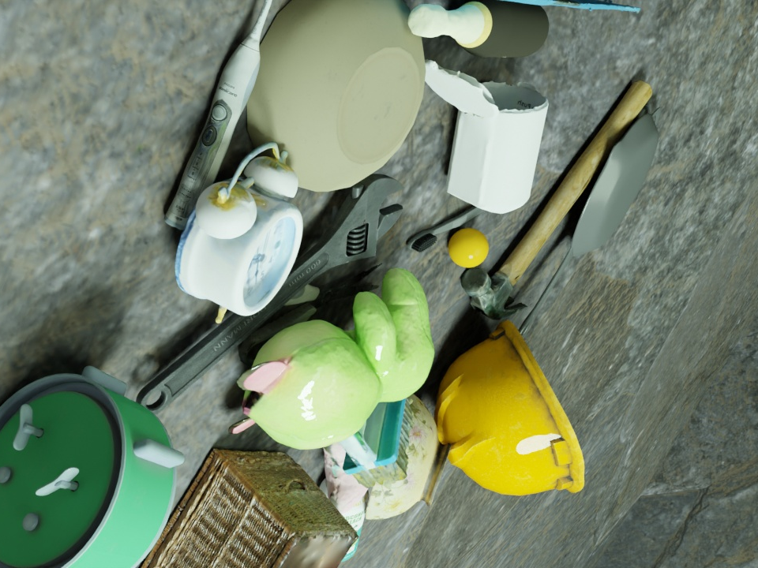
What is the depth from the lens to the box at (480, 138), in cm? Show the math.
Edge pixels: (428, 61), (521, 206)
True size parallel to the image plane ≈ 14.6 cm
Size in the image = sqrt((521 - 428)^2 + (206 - 61)^2) = 172 px
Focal length ≈ 720 px
Depth = focal length * true size / size in the image = 720 * 14.6 / 172 = 61.1 cm
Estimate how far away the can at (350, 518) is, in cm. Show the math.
Edge pixels: (325, 479), (347, 561)
True size parallel to the image plane ≈ 9.4 cm
Size in the image = sqrt((347 - 325)^2 + (561 - 479)^2) = 85 px
Depth = focal length * true size / size in the image = 720 * 9.4 / 85 = 79.6 cm
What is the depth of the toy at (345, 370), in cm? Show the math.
Edge pixels: (230, 431), (430, 320)
True size parallel to the image plane ≈ 19.1 cm
Size in the image = sqrt((430 - 230)^2 + (431 - 320)^2) = 229 px
Depth = focal length * true size / size in the image = 720 * 19.1 / 229 = 60.1 cm
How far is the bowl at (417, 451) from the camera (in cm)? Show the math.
Edge pixels: (421, 399), (368, 520)
True size parallel to the image plane ≈ 14.5 cm
Size in the image = sqrt((421 - 368)^2 + (520 - 399)^2) = 132 px
Depth = focal length * true size / size in the image = 720 * 14.5 / 132 = 79.1 cm
